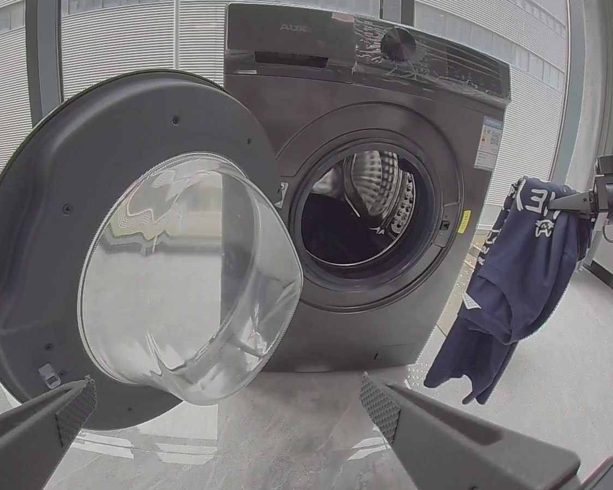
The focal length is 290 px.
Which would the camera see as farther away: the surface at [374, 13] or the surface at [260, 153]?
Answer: the surface at [374, 13]
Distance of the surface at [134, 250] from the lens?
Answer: 22.1 centimeters
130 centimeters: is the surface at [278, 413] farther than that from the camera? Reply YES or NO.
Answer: NO
